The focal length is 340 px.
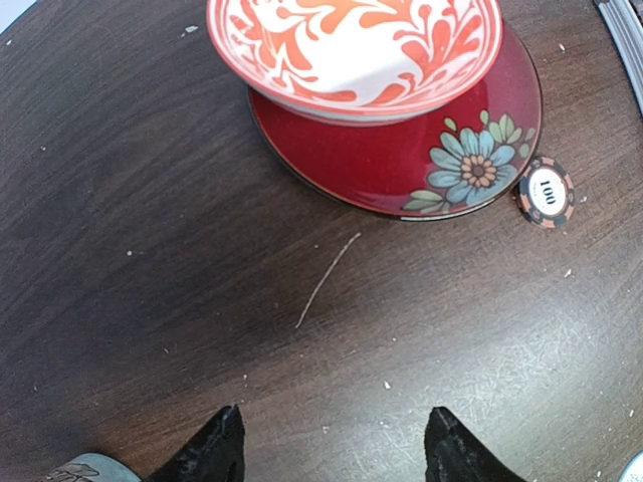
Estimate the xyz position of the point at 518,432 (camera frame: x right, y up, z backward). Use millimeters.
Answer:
(111, -106, -158)

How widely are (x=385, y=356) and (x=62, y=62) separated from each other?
29.6 centimetres

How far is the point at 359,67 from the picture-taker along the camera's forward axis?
0.144 meters

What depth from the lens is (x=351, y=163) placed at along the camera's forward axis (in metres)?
0.152

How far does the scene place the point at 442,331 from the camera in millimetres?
161

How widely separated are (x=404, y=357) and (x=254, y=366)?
0.246ft

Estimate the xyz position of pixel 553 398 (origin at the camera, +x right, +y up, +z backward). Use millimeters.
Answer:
(133, -88, -159)

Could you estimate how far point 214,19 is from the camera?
101 millimetres

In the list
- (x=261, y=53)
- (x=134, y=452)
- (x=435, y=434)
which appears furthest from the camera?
(x=134, y=452)

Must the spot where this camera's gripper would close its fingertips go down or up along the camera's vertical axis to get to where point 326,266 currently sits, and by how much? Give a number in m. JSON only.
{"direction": "up", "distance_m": 0.046}

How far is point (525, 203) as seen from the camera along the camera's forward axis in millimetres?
158

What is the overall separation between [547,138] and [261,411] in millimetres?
223

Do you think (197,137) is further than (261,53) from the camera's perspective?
Yes

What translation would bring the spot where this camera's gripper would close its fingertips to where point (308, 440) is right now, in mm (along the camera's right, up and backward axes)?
(-12, -46, -65)

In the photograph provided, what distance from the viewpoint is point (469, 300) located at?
16.2 centimetres

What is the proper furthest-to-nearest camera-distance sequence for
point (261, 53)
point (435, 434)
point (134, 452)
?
point (134, 452)
point (261, 53)
point (435, 434)

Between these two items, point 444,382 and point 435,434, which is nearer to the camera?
point 435,434

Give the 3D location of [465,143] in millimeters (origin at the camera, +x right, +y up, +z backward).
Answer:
(69, 55, -157)

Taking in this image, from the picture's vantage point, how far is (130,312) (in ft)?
0.529

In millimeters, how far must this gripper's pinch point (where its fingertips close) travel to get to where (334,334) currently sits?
69

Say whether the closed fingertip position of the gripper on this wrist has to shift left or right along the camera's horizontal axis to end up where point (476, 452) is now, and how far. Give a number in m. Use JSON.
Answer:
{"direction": "right", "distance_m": 0.033}

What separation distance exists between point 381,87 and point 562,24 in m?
0.179

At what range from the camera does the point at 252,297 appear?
6.37 inches

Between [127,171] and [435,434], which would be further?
[127,171]

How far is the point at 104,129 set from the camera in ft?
0.545

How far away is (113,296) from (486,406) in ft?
0.707

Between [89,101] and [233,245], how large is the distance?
0.471ft
